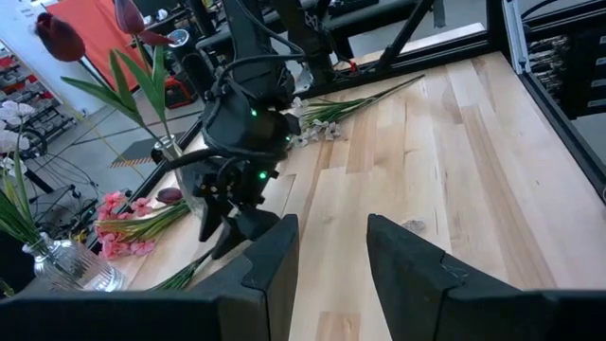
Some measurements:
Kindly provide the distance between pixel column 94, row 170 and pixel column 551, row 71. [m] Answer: 3.998
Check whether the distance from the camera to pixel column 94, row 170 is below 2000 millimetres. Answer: no
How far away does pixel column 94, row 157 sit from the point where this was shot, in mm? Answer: 3708
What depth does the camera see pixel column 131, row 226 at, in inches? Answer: 20.3
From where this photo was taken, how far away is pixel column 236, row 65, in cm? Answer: 35.1
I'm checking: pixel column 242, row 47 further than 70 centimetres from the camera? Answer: no
